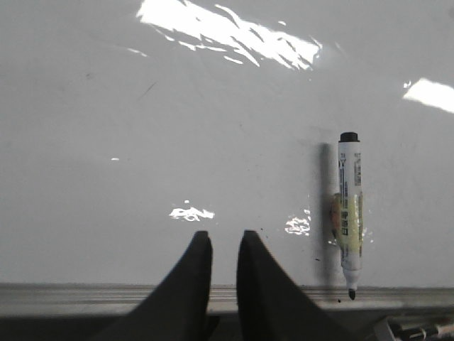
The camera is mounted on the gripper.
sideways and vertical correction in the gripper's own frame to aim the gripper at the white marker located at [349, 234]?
Right 0.095 m, down 0.079 m.
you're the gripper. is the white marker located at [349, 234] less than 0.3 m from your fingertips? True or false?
True.
